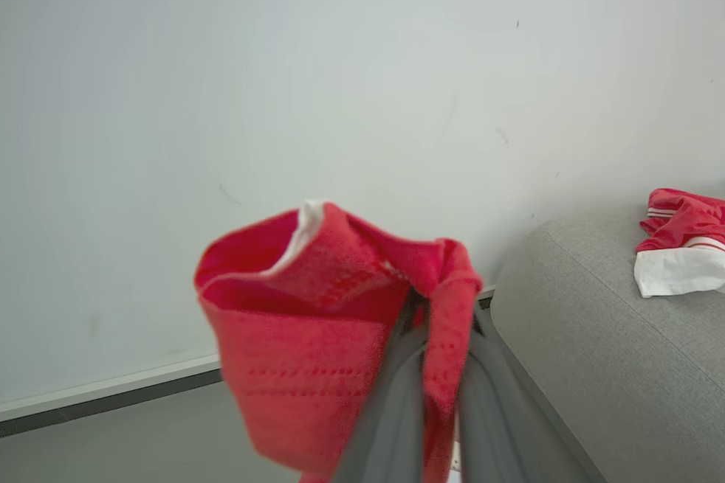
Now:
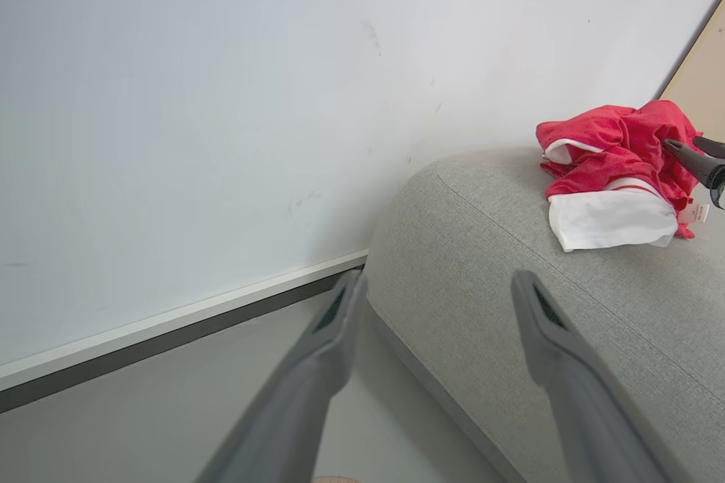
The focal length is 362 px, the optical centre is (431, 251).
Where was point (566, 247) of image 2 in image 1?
[644, 293]
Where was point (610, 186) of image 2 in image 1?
[687, 244]
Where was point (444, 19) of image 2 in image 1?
[558, 114]
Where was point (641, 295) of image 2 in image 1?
[706, 337]
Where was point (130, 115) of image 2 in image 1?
[361, 203]
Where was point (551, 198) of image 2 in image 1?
[638, 253]
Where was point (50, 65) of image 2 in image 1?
[329, 182]
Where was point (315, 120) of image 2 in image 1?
[462, 195]
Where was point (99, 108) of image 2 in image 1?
[347, 201]
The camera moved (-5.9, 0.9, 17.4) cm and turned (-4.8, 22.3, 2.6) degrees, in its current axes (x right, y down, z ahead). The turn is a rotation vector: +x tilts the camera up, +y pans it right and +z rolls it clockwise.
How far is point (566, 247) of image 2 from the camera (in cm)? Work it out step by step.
Same point in image 1: (644, 293)
Lens distortion: small
Corrected for the turn = (644, 293) rotated by (4.8, -22.3, -2.6) degrees = (483, 253)
Disparity in x = 483 − 566 = -83 px
Pixels from centre = 483 − 431 = 52 px
Depth = (focal length × move right − pixels from centre × move ahead) / disparity = (362 × (-5.9) − 52 × 17.4) / (-83) = (-2135.8 − 904.8) / (-83) = -3040.6 / (-83) = 36.6 cm
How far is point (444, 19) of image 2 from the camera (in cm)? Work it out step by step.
Same point in image 1: (558, 114)
Lens distortion: small
Corrected for the turn = (558, 114) rotated by (4.8, -22.3, -2.6) degrees = (407, 84)
Disparity in y = 84 − 19 = 65 px
Pixels from centre = 84 − 251 = -167 px
Depth = (focal length × move down − pixels from centre × move ahead) / disparity = (362 × 0.9 − (-167) × 17.4) / 65 = (325.8 − (-2905.8)) / 65 = 3231.6 / 65 = 49.7 cm
